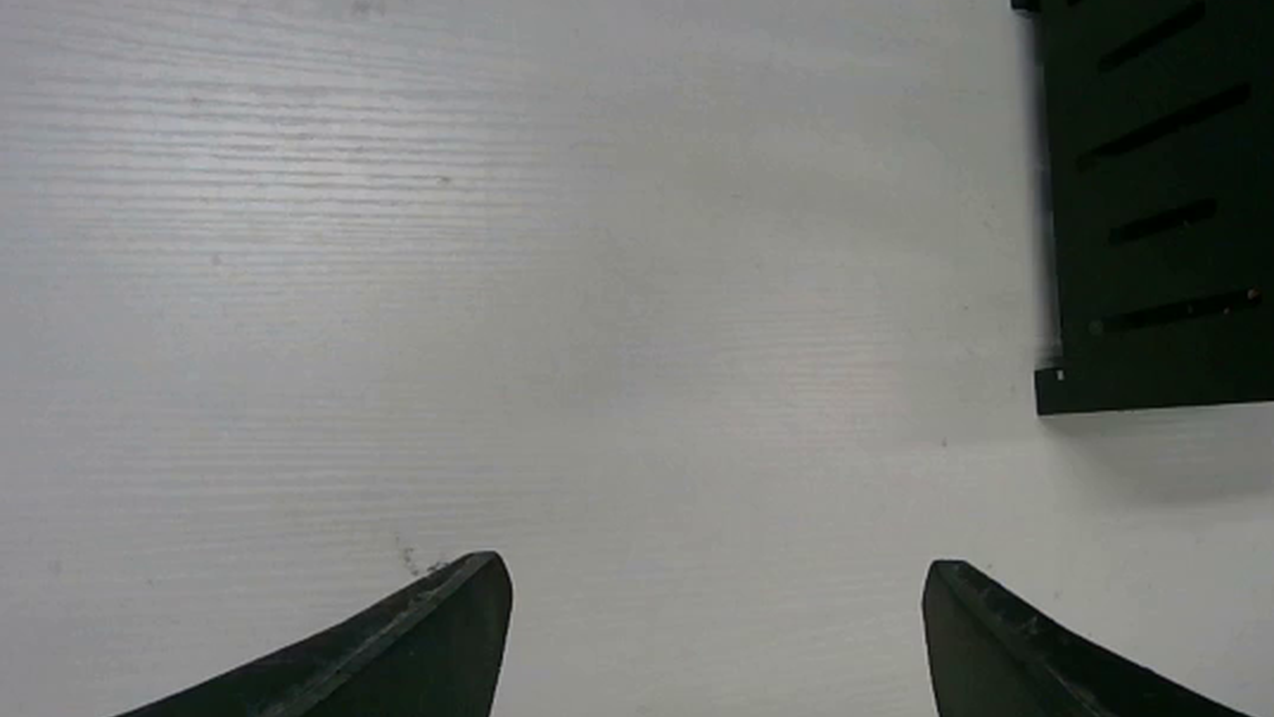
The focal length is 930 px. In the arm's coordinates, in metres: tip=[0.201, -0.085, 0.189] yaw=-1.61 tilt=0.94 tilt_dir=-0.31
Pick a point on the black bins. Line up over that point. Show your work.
Black bins: pixel (1187, 148)
Going straight down, the gripper lands at: (553, 522)
Error right in the picture ≈ 0.185 m
Error up in the picture ≈ 0.121 m
Picture right, in the arm's axes = (cos(yaw), sin(yaw)) = (cos(-1.61), sin(-1.61)) = (-0.039, -0.999)
Picture up, in the arm's axes = (-sin(yaw), cos(yaw)) = (0.999, -0.039)
Move = error right × picture right + error up × picture up = 0.185 × (-0.039, -0.999) + 0.121 × (0.999, -0.039) = (0.114, -0.190) m
Target = tip + move = (0.201, -0.085) + (0.114, -0.190) = (0.315, -0.275) m
Length of the move = √(0.114² + (-0.190)²) = 0.222 m
Lined up before moving (within 0.02 m)? 0.222 ≥ 0.02, so no
